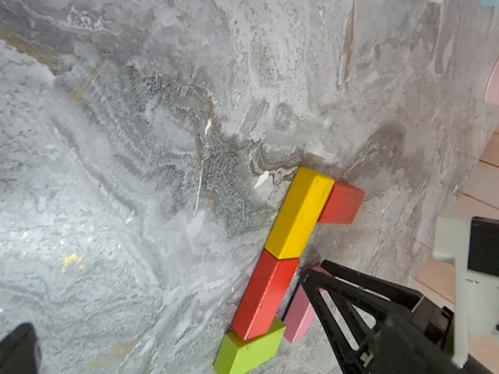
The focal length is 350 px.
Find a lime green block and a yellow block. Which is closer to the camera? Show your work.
Lime green block: at (243, 356), depth ≈ 24.7 cm
Yellow block: at (312, 185), depth ≈ 22.3 cm
Compare the depths: 22.3 < 24.7
Closer to the camera: yellow block
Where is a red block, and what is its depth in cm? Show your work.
Pixel: (274, 273)
Edge pixels: (245, 339), (279, 259)
Apparent size = √((279 − 245)² + (339 − 259)²) = 87 px
Actual size ≈ 5.9 cm
Depth = focal length × actual size ÷ apparent size = 350 × 5.9 ÷ 87 = 23.7 cm
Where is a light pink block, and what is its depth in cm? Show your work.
Pixel: (298, 319)
Edge pixels: (288, 341), (308, 298)
Apparent size = √((308 − 288)² + (341 − 298)²) = 47 px
Actual size ≈ 4.1 cm
Depth = focal length × actual size ÷ apparent size = 350 × 4.1 ÷ 47 = 30.5 cm
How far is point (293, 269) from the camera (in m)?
0.246
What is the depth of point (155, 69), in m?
0.135
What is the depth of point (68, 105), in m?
0.119
